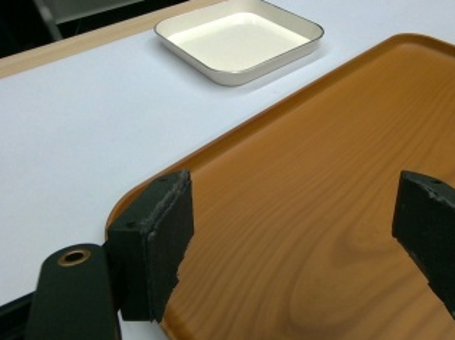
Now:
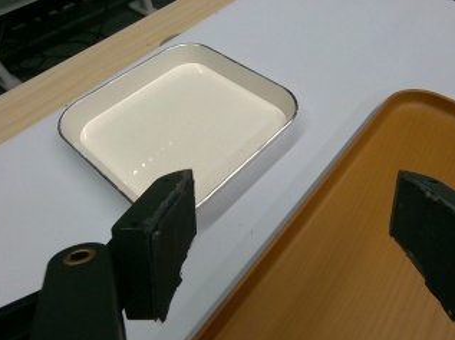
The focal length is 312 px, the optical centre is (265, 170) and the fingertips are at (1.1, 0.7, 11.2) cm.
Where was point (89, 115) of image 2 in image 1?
[175, 30]
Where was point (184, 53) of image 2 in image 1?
[244, 4]
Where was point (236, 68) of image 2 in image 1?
[280, 13]
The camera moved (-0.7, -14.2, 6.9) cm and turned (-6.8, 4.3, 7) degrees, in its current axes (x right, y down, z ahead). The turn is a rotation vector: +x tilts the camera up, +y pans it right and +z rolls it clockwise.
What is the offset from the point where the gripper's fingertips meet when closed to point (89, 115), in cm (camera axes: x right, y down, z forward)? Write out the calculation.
Match in image 1: (175, 30)
Lens distortion: small
Without the rotation = (175, 30) rotated by (6.8, -4.3, -7) degrees = (122, -7)
Shift in y = -7 - 115 = -122 px
Pixels from centre = -7 - 170 = -177 px
Depth = (focal length * move down - pixels from centre * move ahead) / shift = (312 * (-14.2) - (-177) * 6.9) / (-122) = (-4430.4 - (-1221.3)) / (-122) = -3209.1 / (-122) = 26.3 cm
Right of the camera: about -15.0 cm
Down from the camera: about -4.7 cm
From the fingertips = (right, down, depth) - fingertips = (-15.0, -4.7, 26.3) - (1.1, 0.7, 11.2) = (-16.1, -5.4, 15.1) cm
Between the fingers? no
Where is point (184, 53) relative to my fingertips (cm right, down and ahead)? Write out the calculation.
Match in image 1: (244, 4)
Lens distortion: small
Without the rotation = (244, 4) rotated by (6.8, -4.3, -7) degrees = (194, -43)
Shift in y = -43 - 53 = -96 px
Pixels from centre = -43 - 170 = -213 px
Depth = (focal length * move down - pixels from centre * move ahead) / shift = (312 * (-14.2) - (-213) * 6.9) / (-96) = (-4430.4 - (-1469.7)) / (-96) = -2960.7 / (-96) = 30.8 cm
Right of the camera = (x - centre x) * depth / focal length = (184 - 265) * 30.8 / 312 = -8.0 cm
Down from the camera = (y - centre y) * depth / focal length = (53 - 170) * 30.8 / 312 = -11.5 cm
From the fingertips = (right, down, depth) - fingertips = (-8.0, -11.5, 30.8) - (1.1, 0.7, 11.2) = (-9.1, -12.2, 19.6) cm
Between the fingers? no
